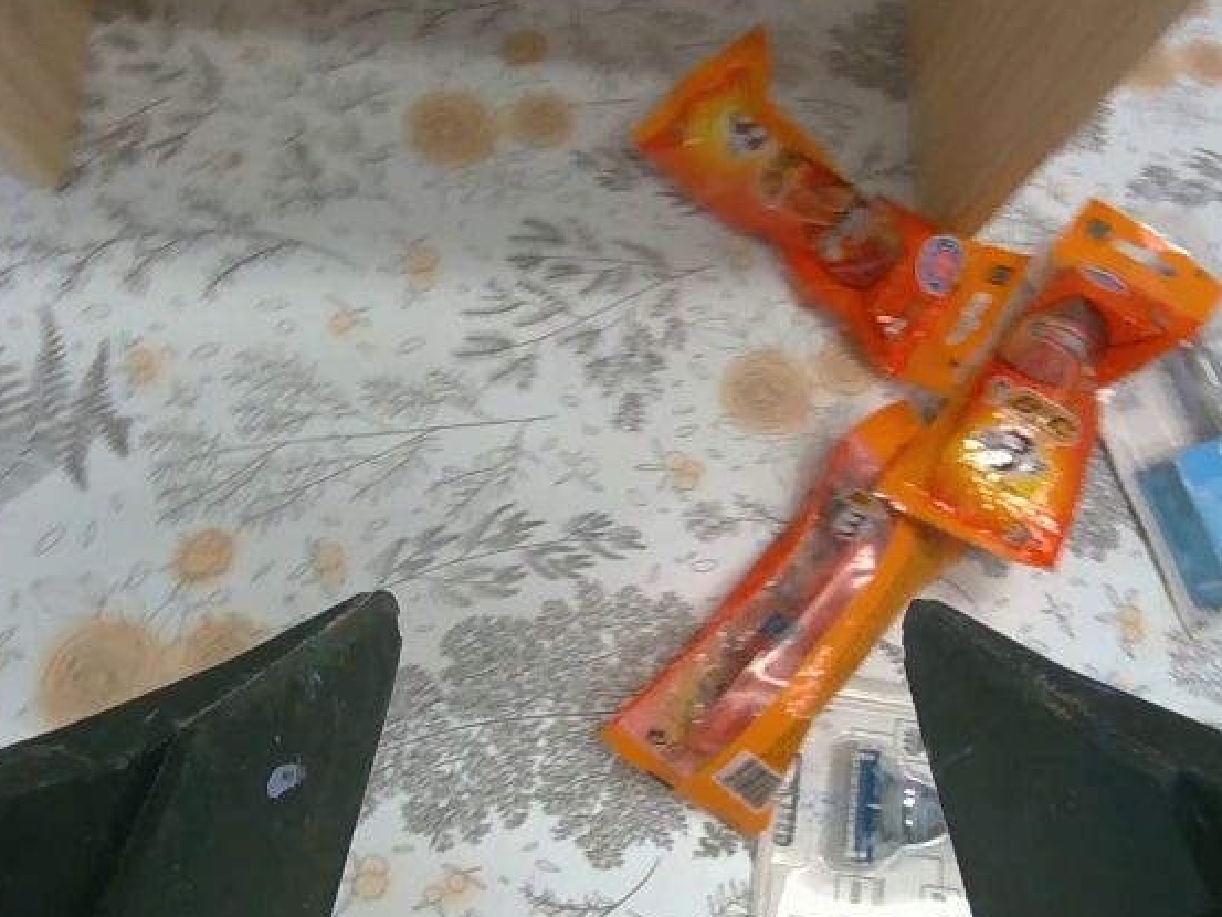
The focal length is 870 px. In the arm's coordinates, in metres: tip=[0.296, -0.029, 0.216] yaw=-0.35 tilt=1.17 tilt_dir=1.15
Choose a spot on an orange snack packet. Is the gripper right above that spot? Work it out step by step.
Orange snack packet: at (995, 476)
Spot straight below the gripper: (570, 699)
Gap right in the image: about 0.161 m
Gap up in the image: about 0.085 m
Image right, in the arm's axes = (cos(yaw), sin(yaw)) = (cos(-0.35), sin(-0.35)) = (0.939, -0.343)
Image up, in the arm's axes = (-sin(yaw), cos(yaw)) = (0.343, 0.939)
Move = gap right * image right + gap up * image up = 0.161 * (0.939, -0.343) + 0.085 * (0.343, 0.939) = (0.180, 0.025) m
Target = tip + move = (0.296, -0.029) + (0.180, 0.025) = (0.476, -0.004) m
Distance to move = sqrt(0.180^2 + 0.025^2) = 0.182 m
Lined up (within 0.02 m)? 0.182 >= 0.02, so no
